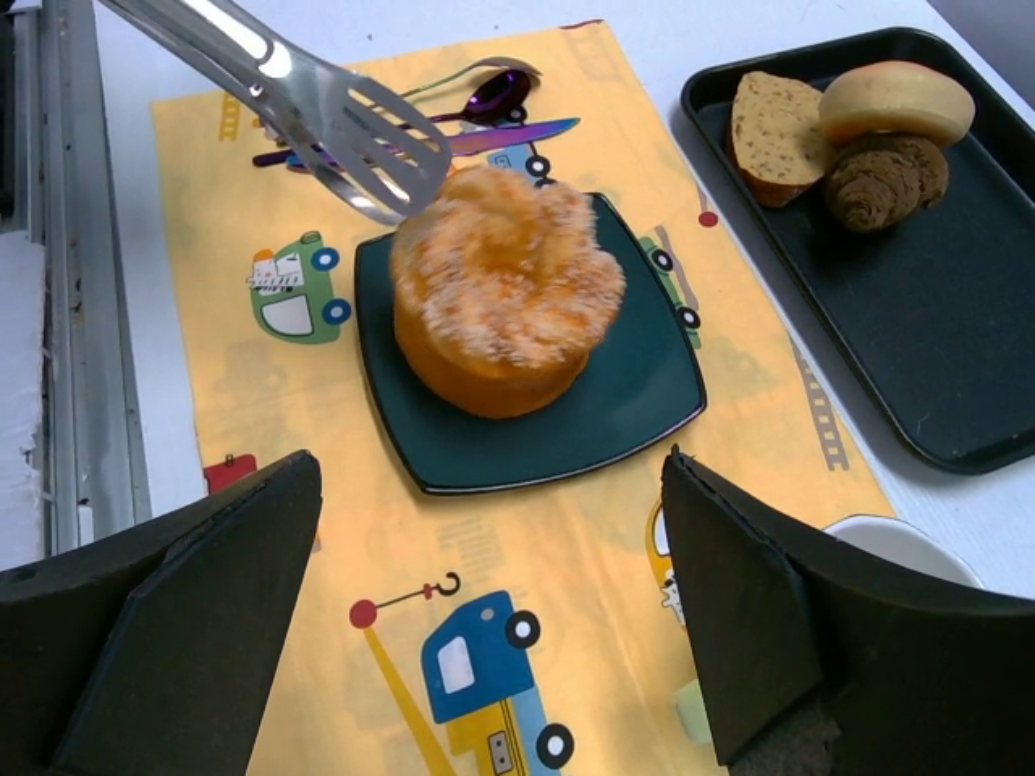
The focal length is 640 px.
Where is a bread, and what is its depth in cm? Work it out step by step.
Position in the image: (505, 291)
Opposite edges: (430, 386), (568, 185)
Size in pixels = sqrt((568 - 430)**2 + (386 - 185)**2) = 244 px
Actual size ~ 12.9 cm
Distance = focal length * actual size / size in pixels = 640 * 12.9 / 244 = 33.8 cm
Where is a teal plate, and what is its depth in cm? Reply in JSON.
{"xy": [647, 403], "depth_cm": 35.7}
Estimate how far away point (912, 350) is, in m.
0.404
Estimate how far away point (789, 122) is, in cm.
45.6
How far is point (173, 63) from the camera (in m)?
0.492
